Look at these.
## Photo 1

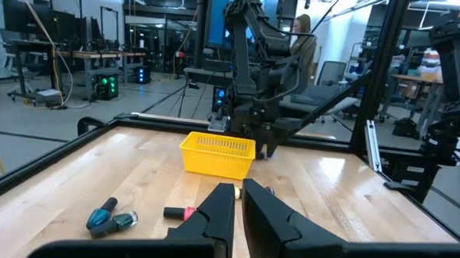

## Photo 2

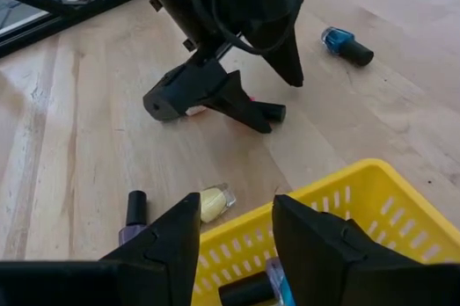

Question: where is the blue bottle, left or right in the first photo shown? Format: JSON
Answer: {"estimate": "left"}

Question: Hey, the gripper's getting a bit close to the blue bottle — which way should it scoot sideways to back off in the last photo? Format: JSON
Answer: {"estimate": "left"}

